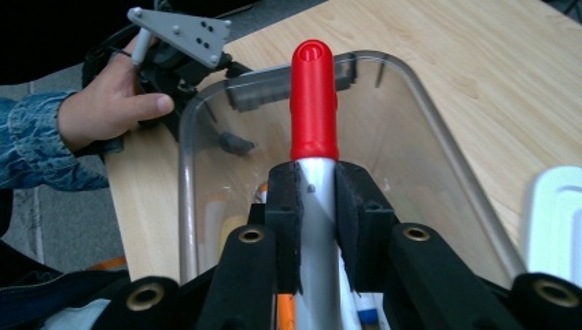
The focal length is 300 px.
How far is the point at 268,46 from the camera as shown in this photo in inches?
16.22

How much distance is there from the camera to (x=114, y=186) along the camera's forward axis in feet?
1.088

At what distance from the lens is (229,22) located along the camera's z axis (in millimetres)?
268

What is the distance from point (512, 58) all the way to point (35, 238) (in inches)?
53.62

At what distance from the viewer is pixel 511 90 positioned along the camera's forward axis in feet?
1.111

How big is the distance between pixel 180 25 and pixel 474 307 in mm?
264

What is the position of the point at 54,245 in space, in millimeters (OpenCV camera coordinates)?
(-788, 268, 987)

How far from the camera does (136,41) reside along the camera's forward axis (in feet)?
0.900

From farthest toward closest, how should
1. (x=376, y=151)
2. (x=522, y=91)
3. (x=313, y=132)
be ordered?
(x=522, y=91) > (x=376, y=151) > (x=313, y=132)

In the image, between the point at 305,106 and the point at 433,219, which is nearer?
the point at 305,106

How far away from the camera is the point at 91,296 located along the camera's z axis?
0.400 meters

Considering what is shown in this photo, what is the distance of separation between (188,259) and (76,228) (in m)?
1.102

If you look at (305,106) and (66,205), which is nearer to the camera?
(305,106)

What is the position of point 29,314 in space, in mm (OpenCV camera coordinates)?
(-304, 174, 346)

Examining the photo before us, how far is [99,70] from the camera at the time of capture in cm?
29.7

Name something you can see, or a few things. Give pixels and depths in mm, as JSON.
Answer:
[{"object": "bin wall", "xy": [439, 138], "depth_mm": 176}, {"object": "red cap", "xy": [313, 103], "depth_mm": 114}]

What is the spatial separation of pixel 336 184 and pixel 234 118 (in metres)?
0.155

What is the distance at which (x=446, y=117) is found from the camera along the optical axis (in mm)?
330
